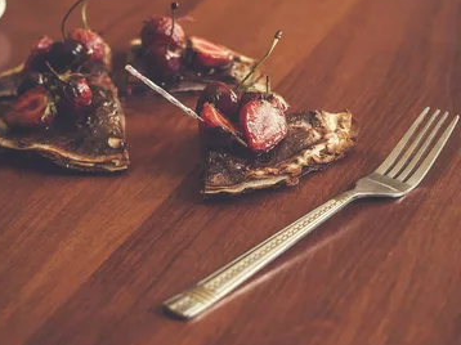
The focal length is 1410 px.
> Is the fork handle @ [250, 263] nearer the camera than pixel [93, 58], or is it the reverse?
The fork handle @ [250, 263].
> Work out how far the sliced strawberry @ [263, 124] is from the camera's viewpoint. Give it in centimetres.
64.2 centimeters.
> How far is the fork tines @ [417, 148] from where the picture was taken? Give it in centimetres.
66.9 centimeters.
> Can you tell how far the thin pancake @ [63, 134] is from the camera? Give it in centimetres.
66.7 centimeters.
